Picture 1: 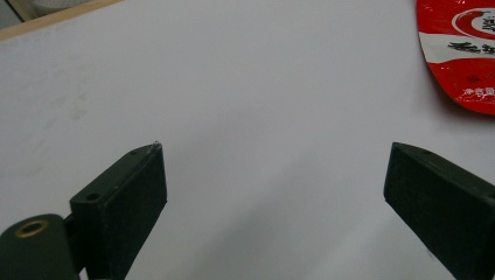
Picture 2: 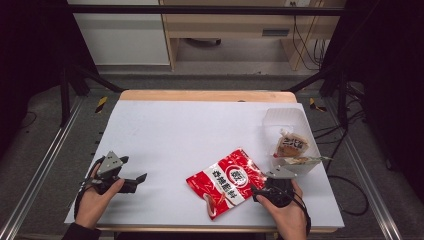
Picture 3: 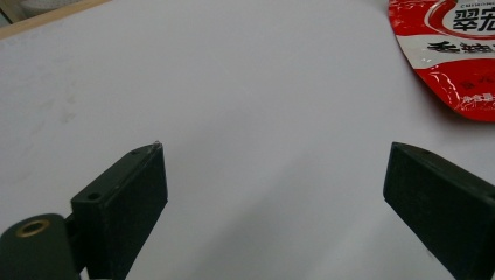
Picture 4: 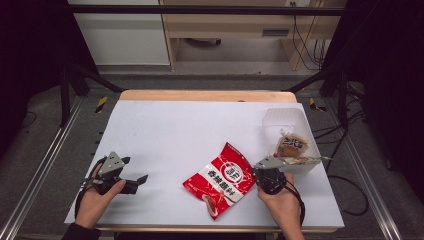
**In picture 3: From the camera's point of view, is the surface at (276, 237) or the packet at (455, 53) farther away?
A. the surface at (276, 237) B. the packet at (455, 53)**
B. the packet at (455, 53)

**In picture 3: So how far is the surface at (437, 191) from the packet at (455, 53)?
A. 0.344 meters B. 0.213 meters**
B. 0.213 meters

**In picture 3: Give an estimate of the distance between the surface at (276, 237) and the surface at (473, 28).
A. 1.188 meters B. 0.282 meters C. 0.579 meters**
B. 0.282 meters

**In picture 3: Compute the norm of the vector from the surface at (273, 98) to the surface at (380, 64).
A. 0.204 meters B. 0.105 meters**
B. 0.105 meters

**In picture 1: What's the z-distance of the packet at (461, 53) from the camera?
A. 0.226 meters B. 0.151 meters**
A. 0.226 meters

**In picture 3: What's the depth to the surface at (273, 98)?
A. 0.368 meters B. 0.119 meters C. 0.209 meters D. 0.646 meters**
C. 0.209 meters

